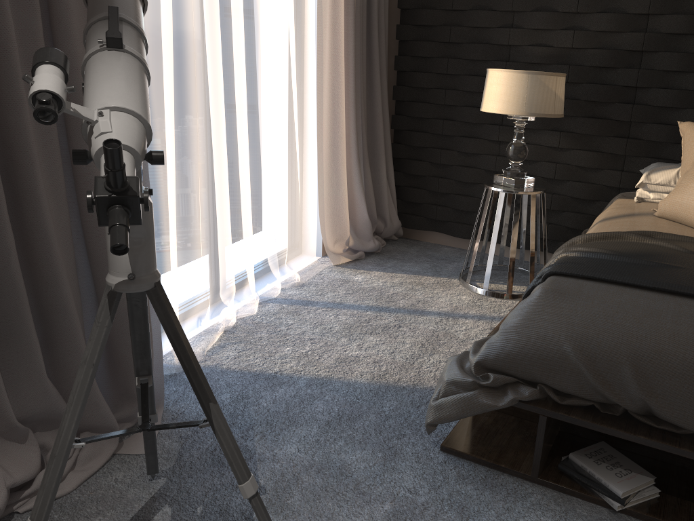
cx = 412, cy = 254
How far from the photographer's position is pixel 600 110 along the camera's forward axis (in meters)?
3.63

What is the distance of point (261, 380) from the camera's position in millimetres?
2330

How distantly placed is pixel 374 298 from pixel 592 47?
6.48 ft

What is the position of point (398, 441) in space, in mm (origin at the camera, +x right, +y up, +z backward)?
(-47, -630, -2005)

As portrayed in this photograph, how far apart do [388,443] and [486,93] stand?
2025mm

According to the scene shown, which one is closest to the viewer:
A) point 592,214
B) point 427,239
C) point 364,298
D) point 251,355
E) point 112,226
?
point 112,226

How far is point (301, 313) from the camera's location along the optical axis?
300cm

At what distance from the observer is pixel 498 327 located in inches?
91.6

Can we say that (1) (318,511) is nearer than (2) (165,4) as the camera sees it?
Yes

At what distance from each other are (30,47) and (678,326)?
1.89 meters

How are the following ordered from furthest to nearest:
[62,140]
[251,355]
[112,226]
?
[251,355]
[62,140]
[112,226]

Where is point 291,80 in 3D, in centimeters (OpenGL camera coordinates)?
(-62, 89, -304)

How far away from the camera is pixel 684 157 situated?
2978 millimetres

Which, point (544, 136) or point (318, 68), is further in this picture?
point (544, 136)

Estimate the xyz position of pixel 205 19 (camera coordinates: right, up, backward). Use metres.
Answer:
(-0.80, 0.91, -2.31)

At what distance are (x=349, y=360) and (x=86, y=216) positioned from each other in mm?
1199

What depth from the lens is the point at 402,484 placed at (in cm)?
180

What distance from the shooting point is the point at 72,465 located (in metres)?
1.71

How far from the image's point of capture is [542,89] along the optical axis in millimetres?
3099

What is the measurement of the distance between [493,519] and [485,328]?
134 cm

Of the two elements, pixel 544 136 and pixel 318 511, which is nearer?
pixel 318 511

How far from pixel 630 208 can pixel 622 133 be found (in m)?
0.75

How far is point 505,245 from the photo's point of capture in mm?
4071
